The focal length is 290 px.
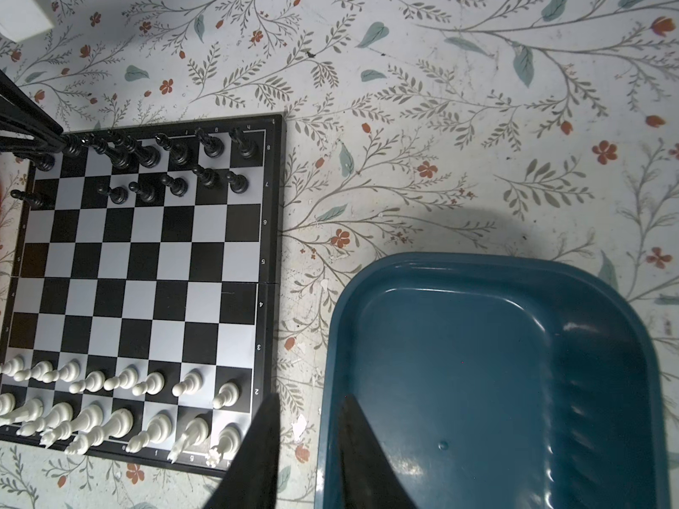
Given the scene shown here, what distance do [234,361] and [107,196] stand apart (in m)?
0.189

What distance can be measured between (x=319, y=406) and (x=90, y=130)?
0.361m

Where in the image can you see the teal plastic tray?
(446, 264)

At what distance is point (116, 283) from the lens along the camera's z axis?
9.62 inches

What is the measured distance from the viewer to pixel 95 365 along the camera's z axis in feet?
0.776

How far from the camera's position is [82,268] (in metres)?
0.249

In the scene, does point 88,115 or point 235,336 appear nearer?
point 235,336

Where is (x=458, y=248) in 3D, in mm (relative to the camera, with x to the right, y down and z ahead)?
(93, -5, 240)

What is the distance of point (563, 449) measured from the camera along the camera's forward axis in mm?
208

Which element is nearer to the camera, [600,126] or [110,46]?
[600,126]

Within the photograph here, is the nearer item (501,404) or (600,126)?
(501,404)

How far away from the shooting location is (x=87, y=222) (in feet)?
0.837

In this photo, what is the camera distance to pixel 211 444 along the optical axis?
0.220m

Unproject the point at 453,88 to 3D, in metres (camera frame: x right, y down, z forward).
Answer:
(0.097, -0.135, 0.256)

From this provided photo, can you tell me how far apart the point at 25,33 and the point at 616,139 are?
411 millimetres

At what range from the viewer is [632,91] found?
243 millimetres

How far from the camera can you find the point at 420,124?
0.835 feet

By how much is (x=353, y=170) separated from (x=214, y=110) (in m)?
0.155
